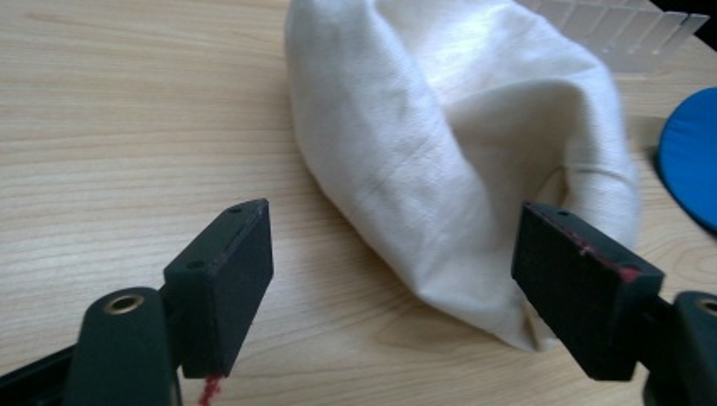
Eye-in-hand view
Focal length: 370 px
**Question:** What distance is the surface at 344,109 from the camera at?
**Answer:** The depth at the surface at 344,109 is 13.3 centimeters.

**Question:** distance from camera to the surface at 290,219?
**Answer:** The surface at 290,219 has a depth from the camera of 18.1 centimeters.

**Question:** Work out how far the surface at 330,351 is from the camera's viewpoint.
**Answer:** The picture puts the surface at 330,351 at a depth of 14.9 centimeters.

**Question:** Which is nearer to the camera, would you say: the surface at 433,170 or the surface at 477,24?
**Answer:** Comparing the surface at 433,170 and the surface at 477,24, the smaller distance from the camera belongs to the surface at 433,170.

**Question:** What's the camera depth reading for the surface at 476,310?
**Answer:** The surface at 476,310 lies at roughly 14.4 centimeters from the camera.

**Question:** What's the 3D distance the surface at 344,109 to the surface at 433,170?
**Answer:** Taking depth into account, the surface at 344,109 and the surface at 433,170 are 3.9 centimeters apart.

